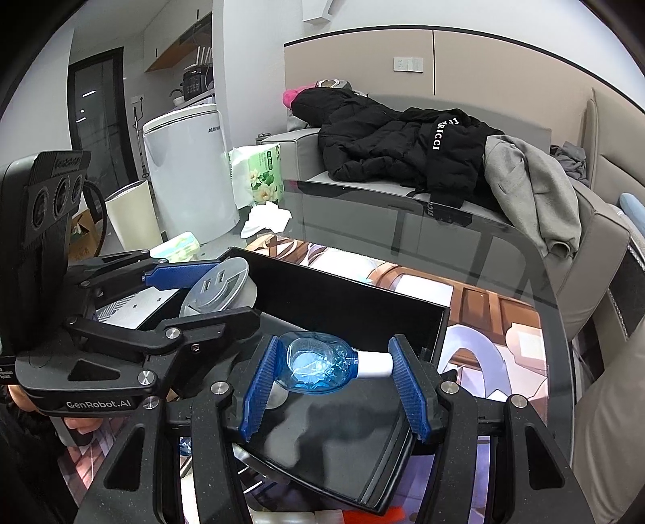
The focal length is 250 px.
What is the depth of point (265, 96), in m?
1.255
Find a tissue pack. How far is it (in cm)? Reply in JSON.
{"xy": [264, 173], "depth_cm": 42.1}
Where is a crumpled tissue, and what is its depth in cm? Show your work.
Location: (264, 222)
Edges: (245, 221), (291, 214)
Size in the image = sqrt((291 - 245)^2 + (221 - 214)^2) = 47 px
Physical size: about 7.6 cm
Distance from the camera = focal length * physical size / size in the image = 250 * 7.6 / 47 = 40.4 cm
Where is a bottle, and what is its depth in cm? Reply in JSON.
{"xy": [323, 365], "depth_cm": 10.7}
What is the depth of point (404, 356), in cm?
9.8
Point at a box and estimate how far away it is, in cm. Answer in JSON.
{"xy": [347, 298], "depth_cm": 17.0}
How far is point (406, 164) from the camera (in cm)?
70.1
